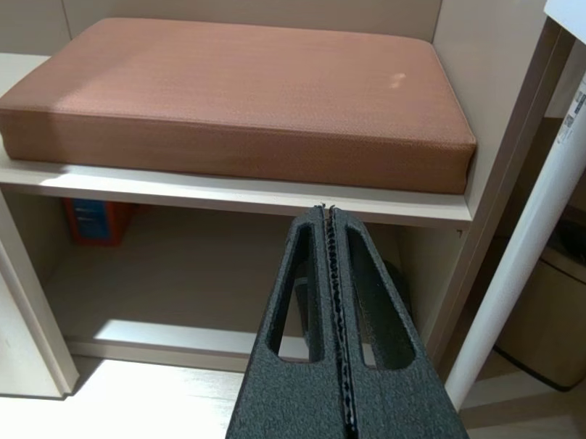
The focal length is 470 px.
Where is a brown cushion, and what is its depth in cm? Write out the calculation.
Position in the image: (170, 95)
Edges: (19, 82), (464, 118)
Size in pixels = √((464 - 19)² + (118 - 82)²) = 446 px
Physical size ≈ 68.1 cm
Distance from the camera = focal length · physical size / size in pixels = 470 · 68.1 / 446 = 71.8 cm
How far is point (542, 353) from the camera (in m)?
0.92
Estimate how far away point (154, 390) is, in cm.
91.8
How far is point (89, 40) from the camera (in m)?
0.87
